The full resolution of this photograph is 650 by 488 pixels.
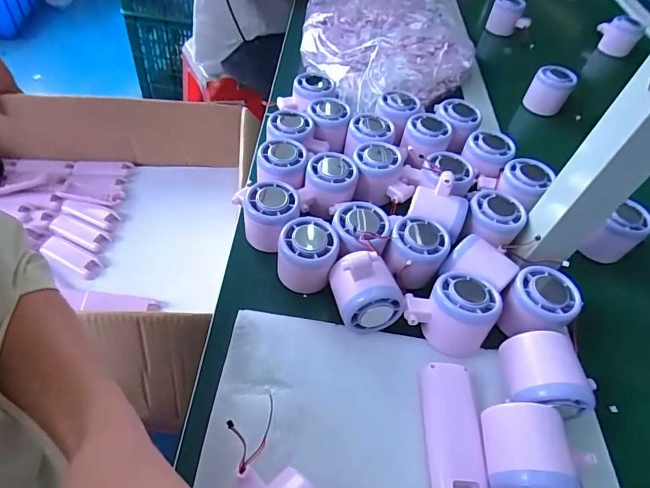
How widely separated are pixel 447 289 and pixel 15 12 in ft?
9.189

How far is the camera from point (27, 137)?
2.522 feet

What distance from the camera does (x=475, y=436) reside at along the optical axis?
0.329 metres

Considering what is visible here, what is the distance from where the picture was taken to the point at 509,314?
0.395 m

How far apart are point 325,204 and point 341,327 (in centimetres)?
13.6

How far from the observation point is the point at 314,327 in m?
0.385

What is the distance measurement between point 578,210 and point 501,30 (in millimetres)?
631

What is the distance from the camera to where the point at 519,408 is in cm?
31.5

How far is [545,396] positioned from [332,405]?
15.7cm

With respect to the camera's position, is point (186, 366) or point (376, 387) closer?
point (376, 387)

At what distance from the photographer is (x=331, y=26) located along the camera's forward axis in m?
0.710

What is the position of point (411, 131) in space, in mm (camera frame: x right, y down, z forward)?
(107, -139, 531)

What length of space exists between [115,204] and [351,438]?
0.599m

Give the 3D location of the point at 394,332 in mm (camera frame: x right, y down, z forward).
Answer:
(63, 81, 392)

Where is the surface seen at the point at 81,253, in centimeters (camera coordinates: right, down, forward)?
(-39.9, 1.5, 66.3)

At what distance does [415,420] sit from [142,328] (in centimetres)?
31.4

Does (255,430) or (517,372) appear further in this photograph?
(517,372)

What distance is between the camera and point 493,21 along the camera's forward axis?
2.778 feet

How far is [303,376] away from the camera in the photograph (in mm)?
354

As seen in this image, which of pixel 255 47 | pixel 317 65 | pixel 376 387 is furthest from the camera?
pixel 255 47

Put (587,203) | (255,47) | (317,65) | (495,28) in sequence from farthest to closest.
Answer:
(255,47), (495,28), (317,65), (587,203)

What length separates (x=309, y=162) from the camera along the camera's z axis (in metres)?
0.456

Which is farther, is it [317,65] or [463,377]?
[317,65]
